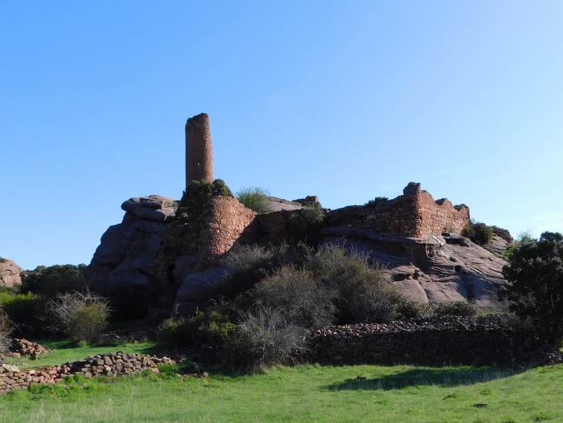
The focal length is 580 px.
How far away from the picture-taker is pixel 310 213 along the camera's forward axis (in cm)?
3181

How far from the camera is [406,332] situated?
20.3 metres

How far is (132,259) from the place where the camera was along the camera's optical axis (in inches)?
1371

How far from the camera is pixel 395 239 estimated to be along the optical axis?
29051mm

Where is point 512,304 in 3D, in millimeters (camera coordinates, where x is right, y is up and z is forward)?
(8287, -3332, 20507)

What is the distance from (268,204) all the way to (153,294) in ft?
35.3

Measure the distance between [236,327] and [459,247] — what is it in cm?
1548

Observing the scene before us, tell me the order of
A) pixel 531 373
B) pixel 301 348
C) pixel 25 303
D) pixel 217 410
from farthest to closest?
pixel 25 303
pixel 301 348
pixel 531 373
pixel 217 410

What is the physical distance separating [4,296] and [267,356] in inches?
818

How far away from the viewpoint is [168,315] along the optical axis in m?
28.9

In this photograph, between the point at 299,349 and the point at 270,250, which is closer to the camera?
the point at 299,349

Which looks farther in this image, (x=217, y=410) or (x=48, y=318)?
(x=48, y=318)

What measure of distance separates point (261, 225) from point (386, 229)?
721cm

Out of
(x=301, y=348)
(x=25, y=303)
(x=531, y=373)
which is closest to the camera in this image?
(x=531, y=373)

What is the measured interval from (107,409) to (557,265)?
1395 cm

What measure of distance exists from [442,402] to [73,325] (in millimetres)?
19847

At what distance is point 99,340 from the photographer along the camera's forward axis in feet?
87.0

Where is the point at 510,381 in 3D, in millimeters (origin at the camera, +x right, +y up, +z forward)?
(6091, -4499, 15036)

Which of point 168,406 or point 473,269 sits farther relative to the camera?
point 473,269

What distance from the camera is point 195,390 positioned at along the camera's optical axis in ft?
53.2

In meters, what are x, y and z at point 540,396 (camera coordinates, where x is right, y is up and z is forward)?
(5.80, -4.14, 12.63)

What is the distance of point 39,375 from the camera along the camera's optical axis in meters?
16.1

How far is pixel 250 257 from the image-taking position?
27.7 m
